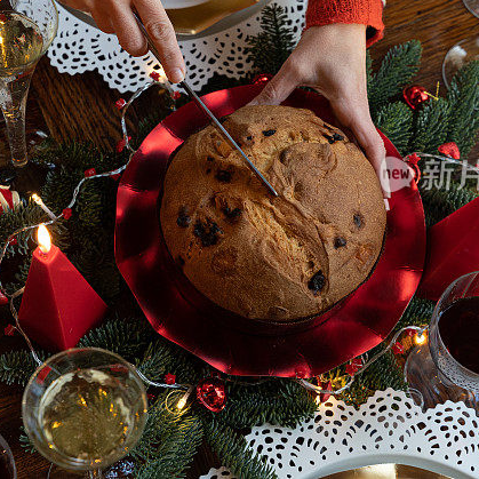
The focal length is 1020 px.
Prompt: For a 50 cm opening, is the red charger plate near (234,329) narrow enough? Format: JSON
Response: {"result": true}

Prompt: Which has the larger distance to the camera, the red charger plate near (234,329) or the white lace doily near (108,49)? Format: JSON
Response: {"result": "white lace doily"}

Prompt: Need depth of the gold-rimmed plate near (208,9) from the camera. Use centimeters. Format: JSON
Response: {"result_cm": 115.2}

